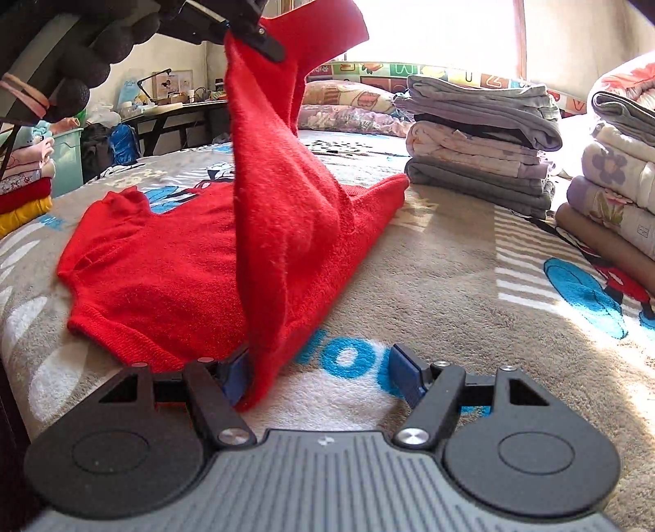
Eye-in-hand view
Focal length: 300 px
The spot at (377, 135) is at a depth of 1.17 meters.
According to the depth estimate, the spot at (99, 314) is 0.18 meters from the camera.
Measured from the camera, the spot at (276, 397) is 0.14 meters away.
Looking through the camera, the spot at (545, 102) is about 0.31 meters away.
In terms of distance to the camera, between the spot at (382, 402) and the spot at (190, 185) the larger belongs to the spot at (190, 185).
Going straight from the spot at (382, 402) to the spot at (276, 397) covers 0.05 meters.
